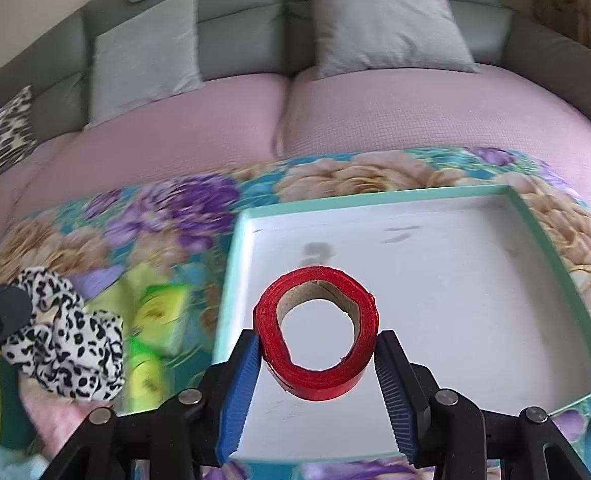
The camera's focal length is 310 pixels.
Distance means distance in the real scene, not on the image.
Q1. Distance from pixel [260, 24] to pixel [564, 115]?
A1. Straight line: 86.0 cm.

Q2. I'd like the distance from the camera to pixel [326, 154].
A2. Somewhere near 46.5 cm.

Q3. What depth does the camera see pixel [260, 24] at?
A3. 79.4 cm, roughly.

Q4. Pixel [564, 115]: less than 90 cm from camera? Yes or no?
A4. yes

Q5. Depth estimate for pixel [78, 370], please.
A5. It's about 11.6 cm away.

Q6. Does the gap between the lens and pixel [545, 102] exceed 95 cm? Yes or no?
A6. no

